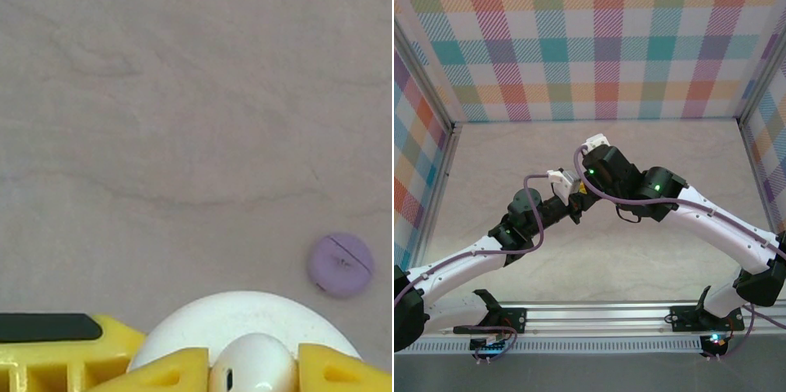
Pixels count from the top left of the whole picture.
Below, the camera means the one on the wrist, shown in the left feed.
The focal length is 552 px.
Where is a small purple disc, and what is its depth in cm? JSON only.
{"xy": [341, 265], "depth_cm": 41.7}
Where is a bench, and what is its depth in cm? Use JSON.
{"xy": [81, 114], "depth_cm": 48.7}
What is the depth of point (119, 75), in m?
0.51
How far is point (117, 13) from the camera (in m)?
0.54
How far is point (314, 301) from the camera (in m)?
0.42
